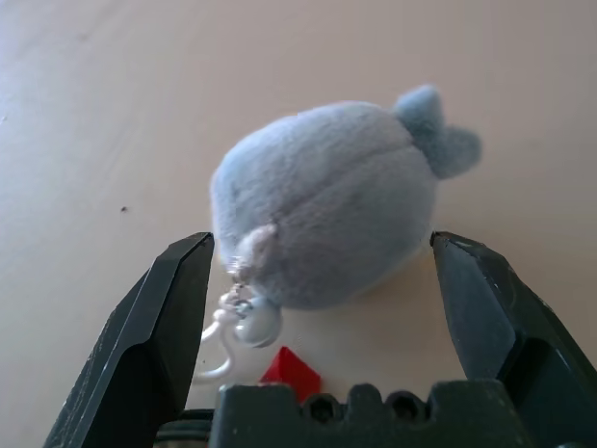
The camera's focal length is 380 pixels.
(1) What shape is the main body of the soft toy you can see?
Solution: Its main body is a plump, rounded oval.
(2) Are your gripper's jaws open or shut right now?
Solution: Open
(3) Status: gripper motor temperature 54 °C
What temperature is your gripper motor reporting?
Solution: My gripper motor is reporting 54 °C.
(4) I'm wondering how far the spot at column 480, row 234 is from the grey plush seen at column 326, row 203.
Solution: about 0.091 meters
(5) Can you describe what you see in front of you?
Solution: I see a small pale blue-grey plush toy lying on a plain light surface, with a white cord and a small round bead or bell at one end. A little red object sits near it, partly hidden by my gripper. My dark gripper fingers are at the left and right of the view.
